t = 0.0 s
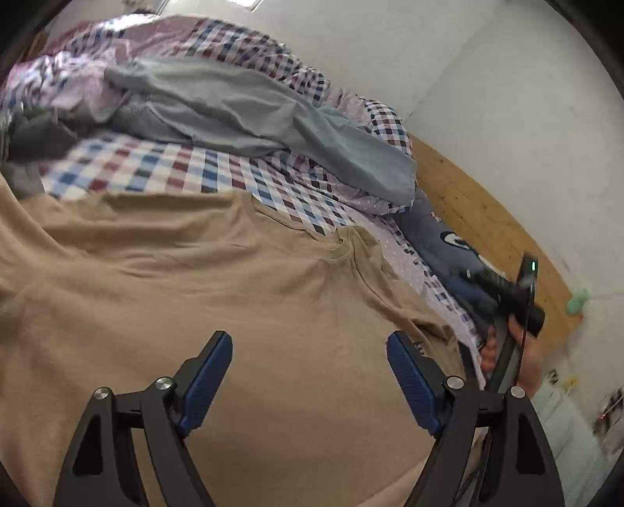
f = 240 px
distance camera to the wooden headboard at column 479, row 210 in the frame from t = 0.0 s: 86 cm
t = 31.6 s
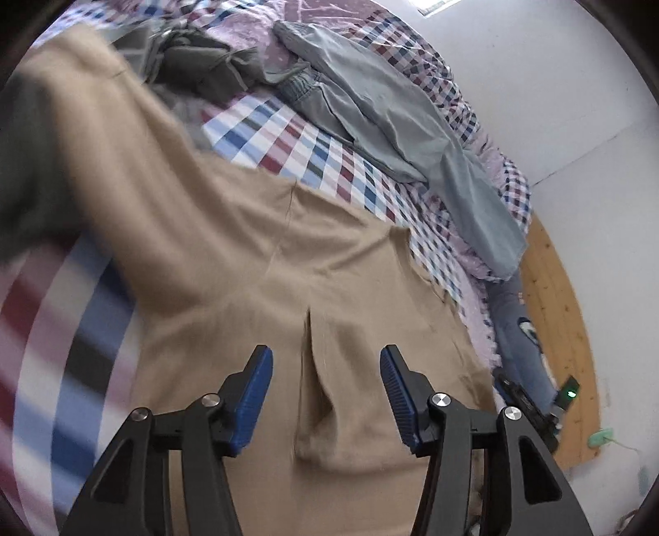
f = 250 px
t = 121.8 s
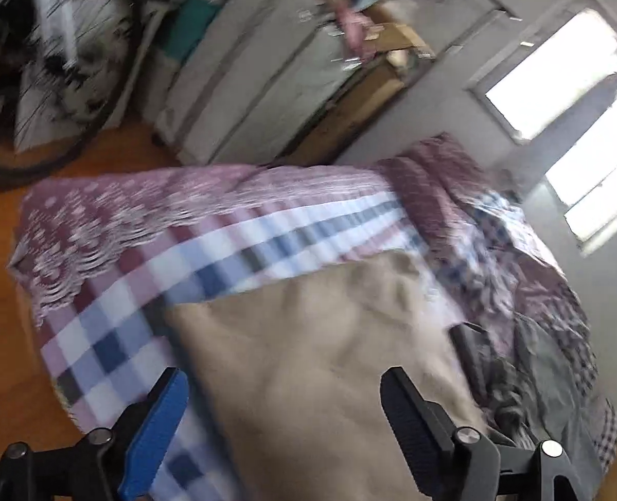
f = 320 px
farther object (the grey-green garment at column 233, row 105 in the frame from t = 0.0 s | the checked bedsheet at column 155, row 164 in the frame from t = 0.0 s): the grey-green garment
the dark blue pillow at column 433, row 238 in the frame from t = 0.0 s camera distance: 78 cm
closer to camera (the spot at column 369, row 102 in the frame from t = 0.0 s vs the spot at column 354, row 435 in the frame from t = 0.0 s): the spot at column 354, row 435 in the frame from t = 0.0 s
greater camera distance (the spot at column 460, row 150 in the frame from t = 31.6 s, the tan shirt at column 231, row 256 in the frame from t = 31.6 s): the spot at column 460, row 150 in the frame from t = 31.6 s
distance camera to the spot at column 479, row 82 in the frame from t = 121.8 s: 121 cm
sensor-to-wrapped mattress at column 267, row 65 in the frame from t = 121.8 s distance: 79 cm
